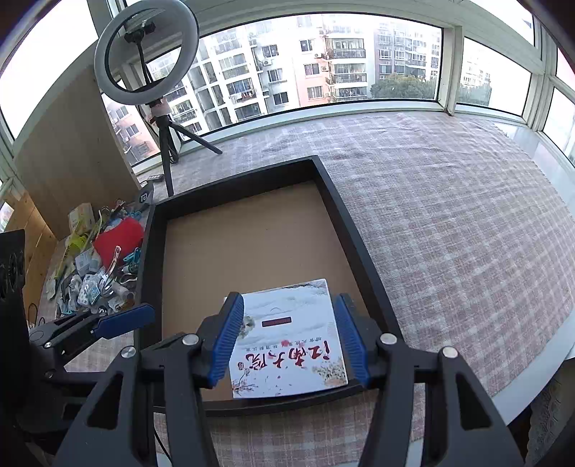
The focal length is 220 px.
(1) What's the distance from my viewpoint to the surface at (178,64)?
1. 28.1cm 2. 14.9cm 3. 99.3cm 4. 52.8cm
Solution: 1.
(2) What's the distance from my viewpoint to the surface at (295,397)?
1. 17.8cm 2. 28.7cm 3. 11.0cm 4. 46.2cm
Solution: 1.
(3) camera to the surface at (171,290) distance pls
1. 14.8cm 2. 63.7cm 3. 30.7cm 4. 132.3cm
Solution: 3.
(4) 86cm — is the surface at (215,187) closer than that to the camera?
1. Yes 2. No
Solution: 1.
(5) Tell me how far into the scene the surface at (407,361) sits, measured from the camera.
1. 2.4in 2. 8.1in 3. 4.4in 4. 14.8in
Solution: 1.
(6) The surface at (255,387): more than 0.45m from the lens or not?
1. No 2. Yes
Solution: 1.
